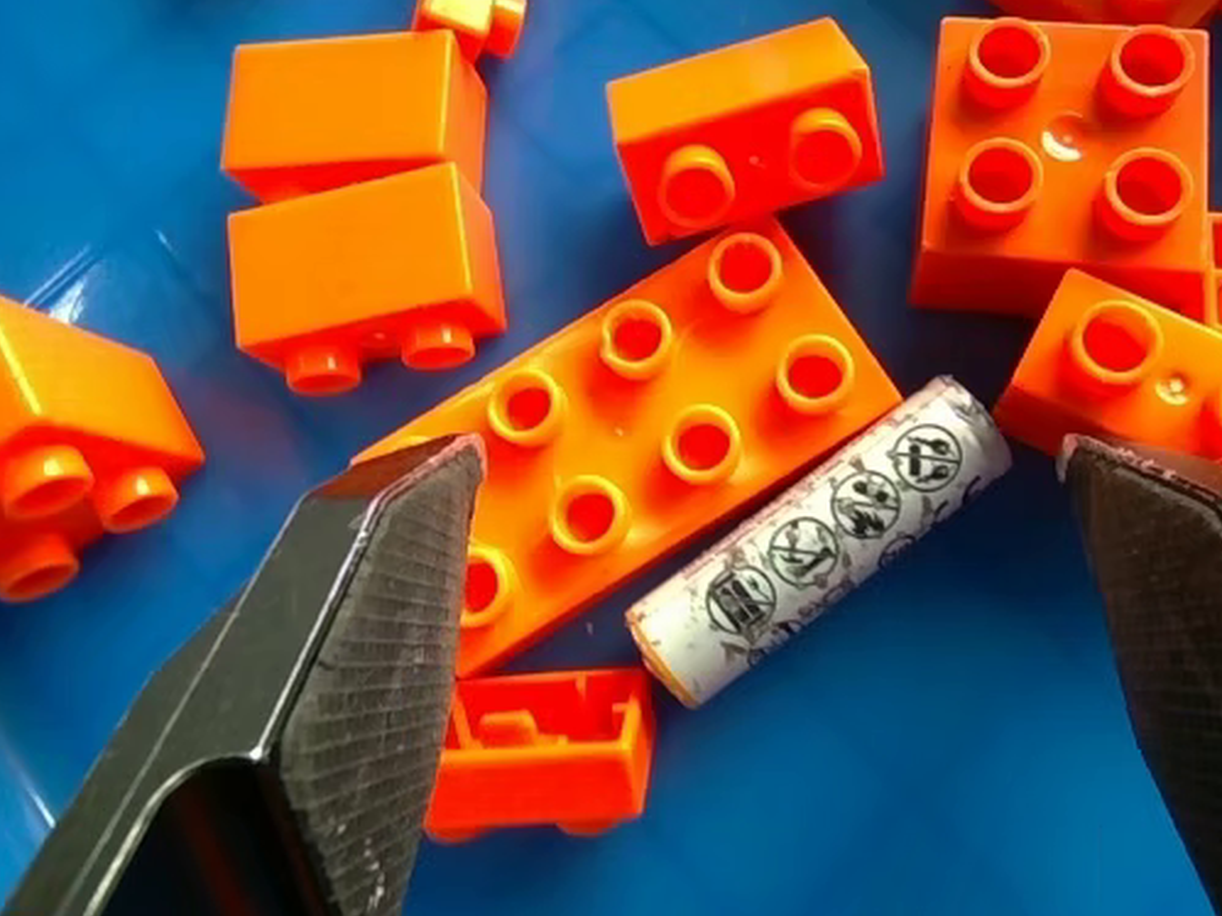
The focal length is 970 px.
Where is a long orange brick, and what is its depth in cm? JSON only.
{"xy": [637, 442], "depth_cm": 11.6}
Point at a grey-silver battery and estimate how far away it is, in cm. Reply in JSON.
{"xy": [819, 540], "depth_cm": 10.8}
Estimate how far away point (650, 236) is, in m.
0.121
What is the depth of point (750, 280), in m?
0.119
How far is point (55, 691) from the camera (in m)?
0.121
